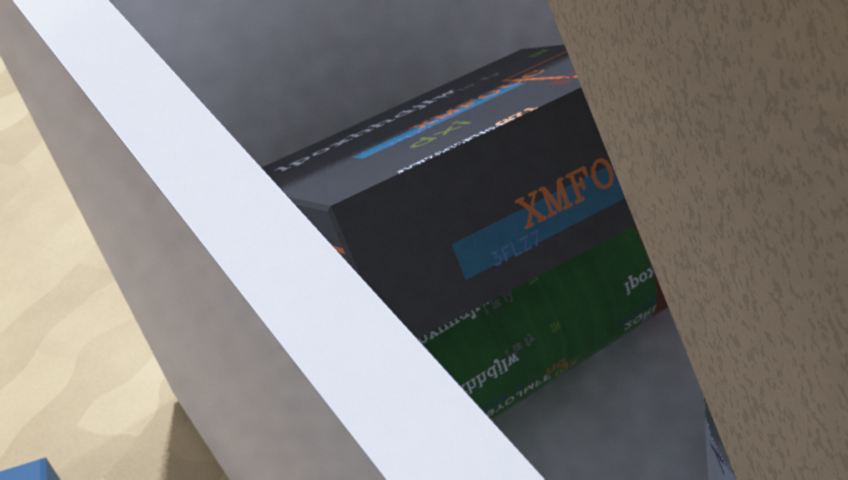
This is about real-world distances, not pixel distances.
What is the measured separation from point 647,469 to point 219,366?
5.64 inches

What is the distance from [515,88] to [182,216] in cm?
12.5

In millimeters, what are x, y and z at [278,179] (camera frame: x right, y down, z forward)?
(-31, -13, 269)

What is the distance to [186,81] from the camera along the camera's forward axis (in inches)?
11.79

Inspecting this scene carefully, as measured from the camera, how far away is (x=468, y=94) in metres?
0.28

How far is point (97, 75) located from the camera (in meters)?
0.18

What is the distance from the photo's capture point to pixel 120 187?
19.8 centimetres

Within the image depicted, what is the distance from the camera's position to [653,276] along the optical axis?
1.036 feet

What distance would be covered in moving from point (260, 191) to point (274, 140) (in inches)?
6.77

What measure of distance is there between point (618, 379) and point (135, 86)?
0.633ft

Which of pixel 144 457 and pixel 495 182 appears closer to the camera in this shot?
pixel 495 182

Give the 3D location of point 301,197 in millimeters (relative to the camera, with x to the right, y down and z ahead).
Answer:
(-23, -8, 239)

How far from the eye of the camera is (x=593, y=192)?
24.0 centimetres

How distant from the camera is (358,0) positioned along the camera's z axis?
1.028 ft

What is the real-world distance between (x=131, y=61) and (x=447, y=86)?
0.14m

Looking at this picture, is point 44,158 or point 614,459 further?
point 44,158

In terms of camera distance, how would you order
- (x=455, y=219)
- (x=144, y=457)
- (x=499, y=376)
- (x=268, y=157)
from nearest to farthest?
(x=455, y=219)
(x=499, y=376)
(x=268, y=157)
(x=144, y=457)

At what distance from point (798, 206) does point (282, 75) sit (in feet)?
0.66

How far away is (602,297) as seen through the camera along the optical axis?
1.018ft

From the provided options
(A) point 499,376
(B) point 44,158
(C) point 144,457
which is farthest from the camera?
(B) point 44,158

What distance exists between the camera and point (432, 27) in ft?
1.08

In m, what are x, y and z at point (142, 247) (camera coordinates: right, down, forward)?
(-0.048, 0.001, 0.217)
